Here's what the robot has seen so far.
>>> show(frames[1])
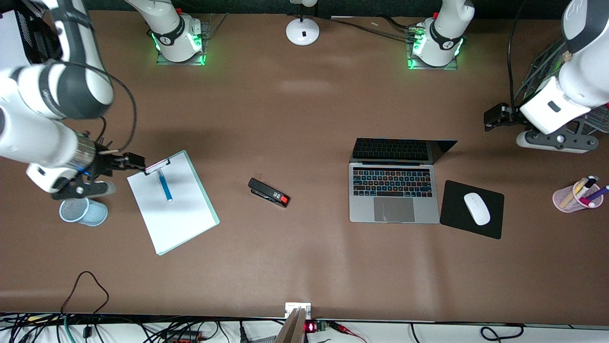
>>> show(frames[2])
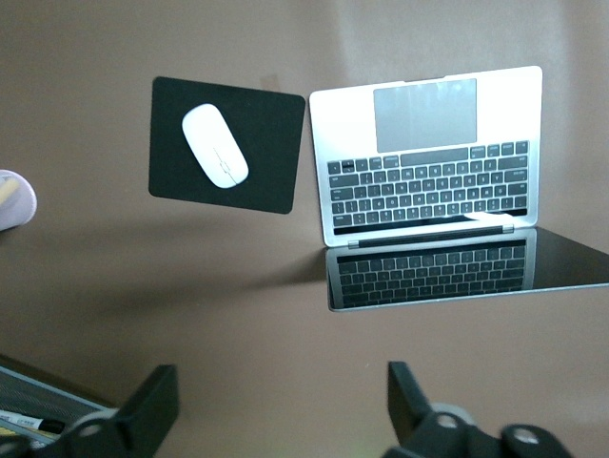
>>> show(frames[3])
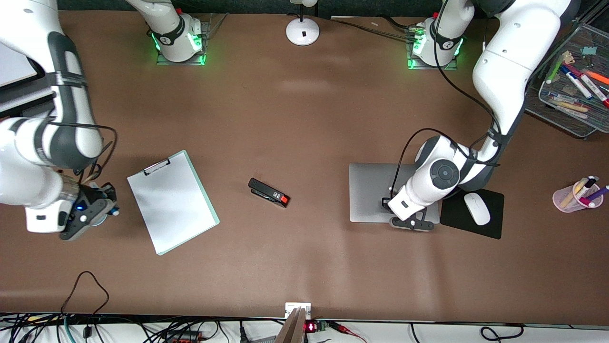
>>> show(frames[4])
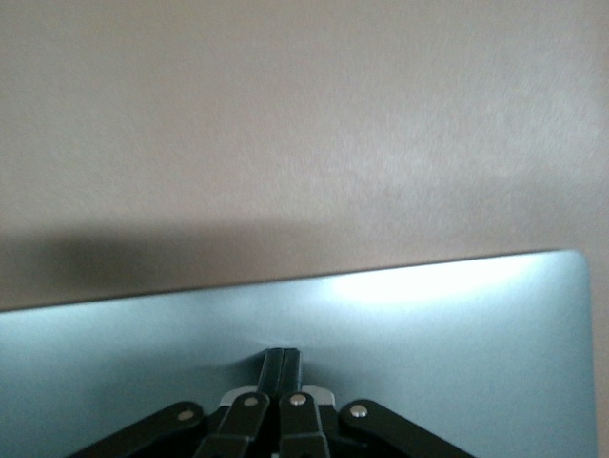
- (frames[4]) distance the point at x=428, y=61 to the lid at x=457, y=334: 124 mm
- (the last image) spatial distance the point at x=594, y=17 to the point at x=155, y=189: 214 mm
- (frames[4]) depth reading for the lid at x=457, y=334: 169 mm
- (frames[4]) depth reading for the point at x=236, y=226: 161 mm
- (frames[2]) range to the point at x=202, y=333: 571 mm
